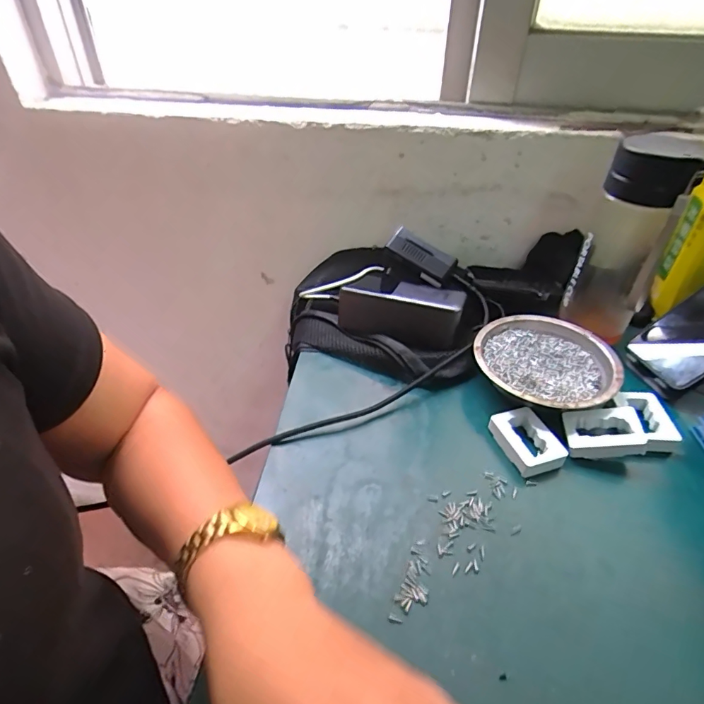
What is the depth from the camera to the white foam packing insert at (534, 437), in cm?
38.7
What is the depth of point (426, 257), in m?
0.488
